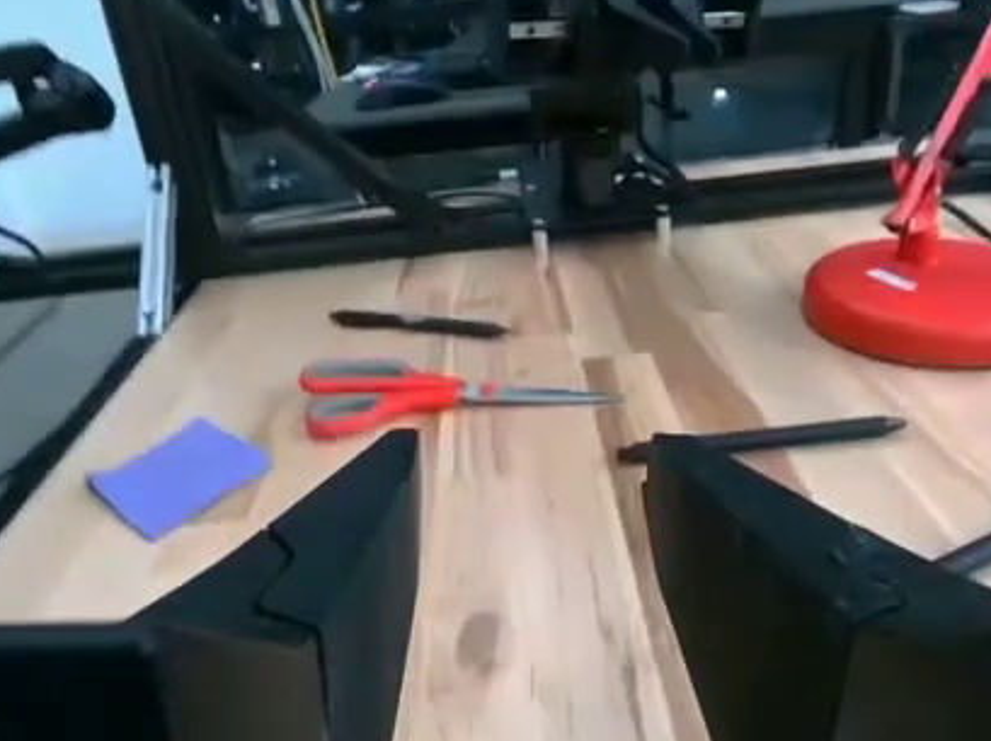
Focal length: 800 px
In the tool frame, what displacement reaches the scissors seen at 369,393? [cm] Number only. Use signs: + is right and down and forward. (-7.0, 14.8, 33.5)
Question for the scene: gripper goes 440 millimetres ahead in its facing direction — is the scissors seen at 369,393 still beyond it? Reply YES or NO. NO
